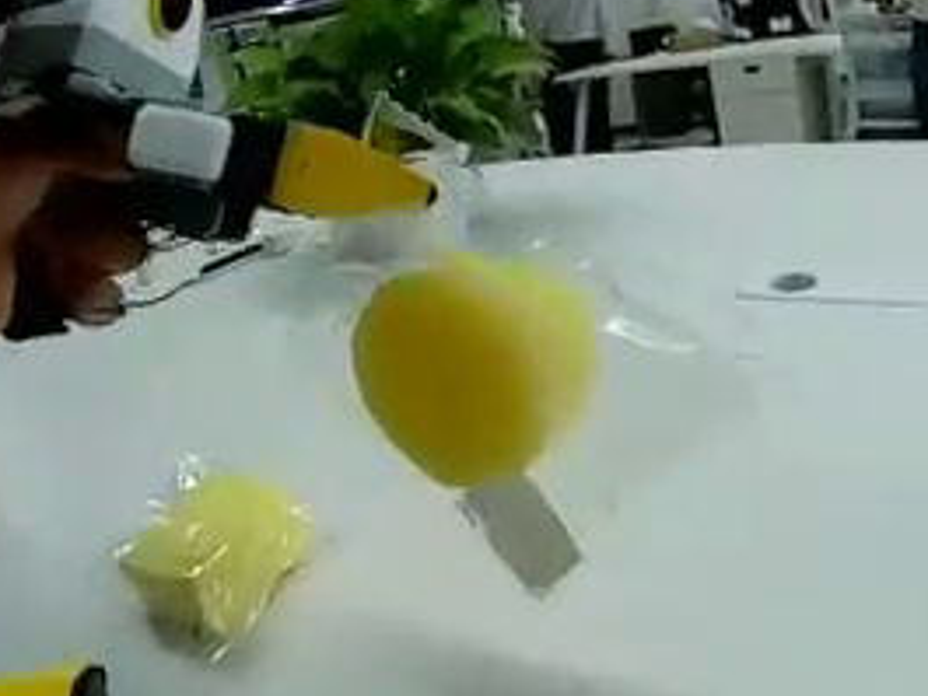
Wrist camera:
- Relative position in the image: is the round yellow silicone ball at (x=474, y=365) right or left of the small lumpy yellow block at (x=222, y=550)?
= right
- The potted plant at (x=418, y=68) stays put; if you carried the small lumpy yellow block at (x=222, y=550) there, would you move it right or left across the image?
= right
- Is the round yellow silicone ball at (x=474, y=365) too wide to be grasped by fingers that can open only to 2 in? Return a boolean.
= True
- Would carrying the round yellow silicone ball at (x=474, y=365) to the small lumpy yellow block at (x=222, y=550) move it farther from the camera or closer to the camera?
= farther
- Is the potted plant at (x=418, y=68) farther from the camera or closer to it than the round yellow silicone ball at (x=474, y=365)?
= farther
- If the robot picked up the potted plant at (x=418, y=68) and carried it over to the small lumpy yellow block at (x=222, y=550), would it move up or down in the image?
= down
